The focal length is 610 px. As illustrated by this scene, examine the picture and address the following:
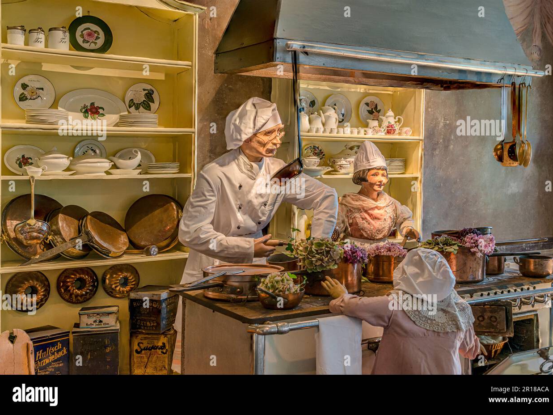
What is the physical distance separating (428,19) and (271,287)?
1.81 metres

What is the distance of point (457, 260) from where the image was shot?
3154mm

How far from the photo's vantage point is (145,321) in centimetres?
415

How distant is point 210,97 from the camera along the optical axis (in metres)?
4.72

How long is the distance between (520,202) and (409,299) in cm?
435

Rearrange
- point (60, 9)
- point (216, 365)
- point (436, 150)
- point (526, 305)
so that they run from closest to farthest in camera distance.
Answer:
point (216, 365)
point (526, 305)
point (60, 9)
point (436, 150)

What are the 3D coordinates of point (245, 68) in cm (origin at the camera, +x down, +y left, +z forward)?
(-73, 16, 318)

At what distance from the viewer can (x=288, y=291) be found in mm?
2582

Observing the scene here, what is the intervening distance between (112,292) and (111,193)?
2.36 feet

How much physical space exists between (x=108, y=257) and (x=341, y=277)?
1879 millimetres

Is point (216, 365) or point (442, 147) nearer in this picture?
point (216, 365)

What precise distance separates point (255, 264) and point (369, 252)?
0.62 metres

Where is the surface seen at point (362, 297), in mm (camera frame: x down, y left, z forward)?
(397, -379, 2665)

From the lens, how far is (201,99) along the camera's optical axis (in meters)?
4.69

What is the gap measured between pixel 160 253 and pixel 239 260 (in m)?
1.05

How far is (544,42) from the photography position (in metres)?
6.30

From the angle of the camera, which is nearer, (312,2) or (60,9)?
(312,2)

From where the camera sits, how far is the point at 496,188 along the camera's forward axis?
629cm

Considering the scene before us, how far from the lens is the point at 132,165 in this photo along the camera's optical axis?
4238 mm

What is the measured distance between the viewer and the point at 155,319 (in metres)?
4.13

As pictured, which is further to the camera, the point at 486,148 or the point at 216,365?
the point at 486,148

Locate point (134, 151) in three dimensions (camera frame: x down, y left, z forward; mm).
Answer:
(-406, 1026, 4390)

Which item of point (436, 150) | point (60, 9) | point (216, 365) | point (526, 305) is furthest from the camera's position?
point (436, 150)
